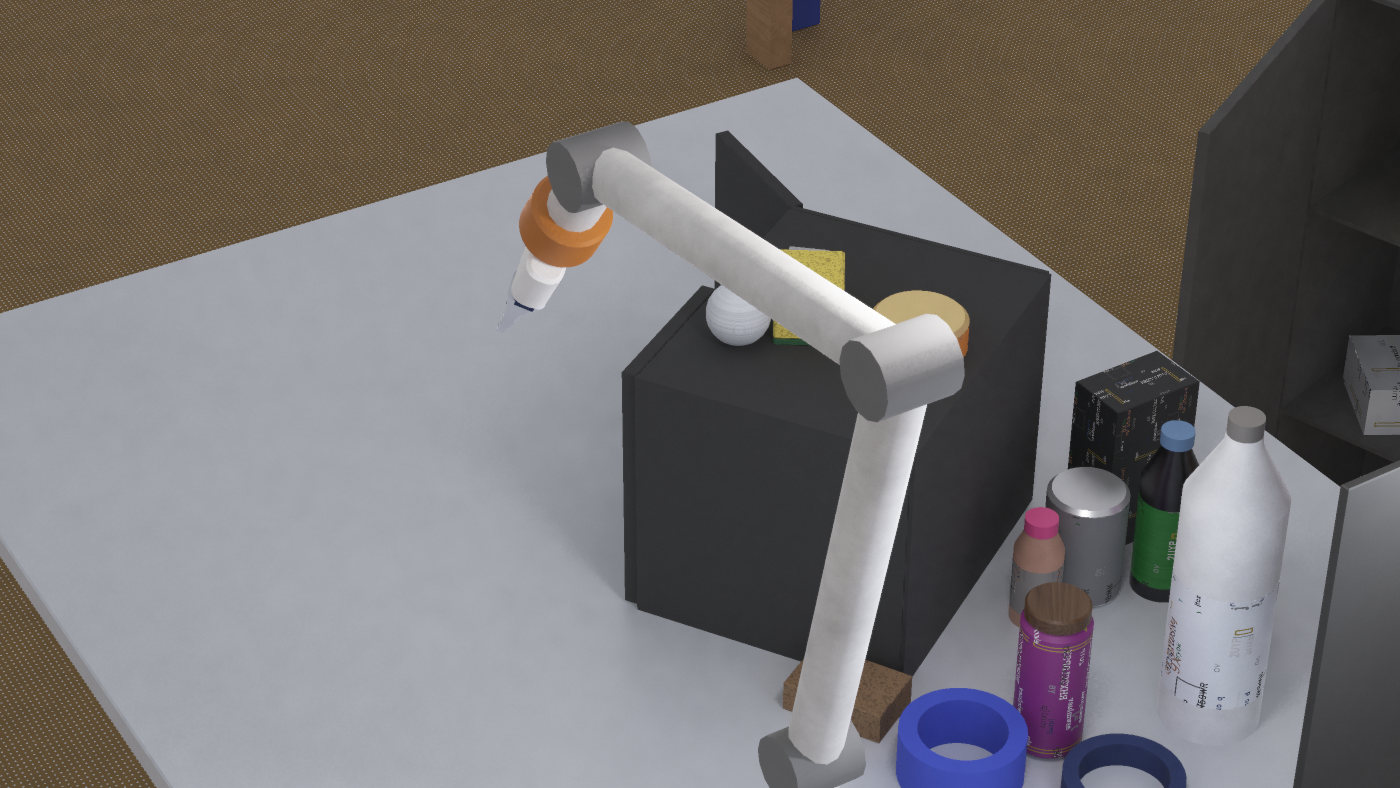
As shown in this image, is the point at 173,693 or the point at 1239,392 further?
the point at 1239,392

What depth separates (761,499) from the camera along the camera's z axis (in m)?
2.509

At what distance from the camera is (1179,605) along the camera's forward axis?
2443 millimetres

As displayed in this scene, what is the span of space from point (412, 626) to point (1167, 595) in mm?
680

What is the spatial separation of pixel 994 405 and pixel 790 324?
2.108 feet

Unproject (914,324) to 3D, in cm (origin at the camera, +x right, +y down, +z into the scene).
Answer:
(13.9, -4.5, 189.8)

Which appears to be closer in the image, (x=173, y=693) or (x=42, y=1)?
(x=173, y=693)

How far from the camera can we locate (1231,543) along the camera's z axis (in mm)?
2376

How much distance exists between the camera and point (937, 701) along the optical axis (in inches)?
97.27

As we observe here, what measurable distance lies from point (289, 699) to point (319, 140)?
2.754 m

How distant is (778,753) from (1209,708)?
479 millimetres

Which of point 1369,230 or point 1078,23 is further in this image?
point 1078,23

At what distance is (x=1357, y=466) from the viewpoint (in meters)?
4.242

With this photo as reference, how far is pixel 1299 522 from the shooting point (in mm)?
2757

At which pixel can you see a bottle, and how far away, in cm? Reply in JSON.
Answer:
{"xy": [1035, 558], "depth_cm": 257.9}

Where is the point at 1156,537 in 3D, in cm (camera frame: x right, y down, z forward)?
(40.7, 12.8, 261.9)

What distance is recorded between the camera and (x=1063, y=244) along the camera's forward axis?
4.907 m

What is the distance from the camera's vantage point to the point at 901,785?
2451mm
